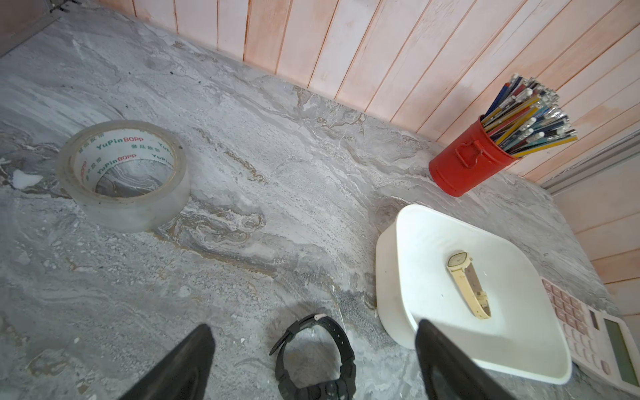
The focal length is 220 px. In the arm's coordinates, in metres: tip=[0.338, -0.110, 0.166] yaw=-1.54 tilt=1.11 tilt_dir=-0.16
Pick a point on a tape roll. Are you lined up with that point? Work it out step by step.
Tape roll: at (114, 142)
Where the gripper would land if lowered vertically: (258, 353)
Gap right in the picture: about -0.173 m
Gap up in the picture: about 0.165 m
Picture right, in the arm's axes = (cos(yaw), sin(yaw)) = (cos(-1.54), sin(-1.54)) = (0.031, -1.000)
Picture up, in the arm's axes = (-sin(yaw), cos(yaw)) = (1.000, 0.031)
Move = gap right * picture right + gap up * picture up = -0.173 * (0.031, -1.000) + 0.165 * (1.000, 0.031) = (0.160, 0.178) m
Goal = tip + move = (0.338, -0.110) + (0.160, 0.178) = (0.498, 0.068) m
Length of the move = sqrt(0.160^2 + 0.178^2) = 0.239 m
Lined up (within 0.02 m)? 0.239 >= 0.02, so no
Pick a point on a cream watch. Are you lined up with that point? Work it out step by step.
Cream watch: at (458, 265)
Where the gripper would land if lowered vertically: (258, 353)
Gap right in the picture: about 0.267 m
Gap up in the picture: about 0.102 m
Picture right, in the arm's axes = (cos(yaw), sin(yaw)) = (cos(-1.54), sin(-1.54)) = (0.031, -1.000)
Picture up, in the arm's axes = (-sin(yaw), cos(yaw)) = (1.000, 0.031)
Move = gap right * picture right + gap up * picture up = 0.267 * (0.031, -1.000) + 0.102 * (1.000, 0.031) = (0.110, -0.264) m
Goal = tip + move = (0.338, -0.110) + (0.110, -0.264) = (0.448, -0.374) m
Length of the move = sqrt(0.110^2 + (-0.264)^2) = 0.286 m
Lined up (within 0.02 m)? 0.286 >= 0.02, so no
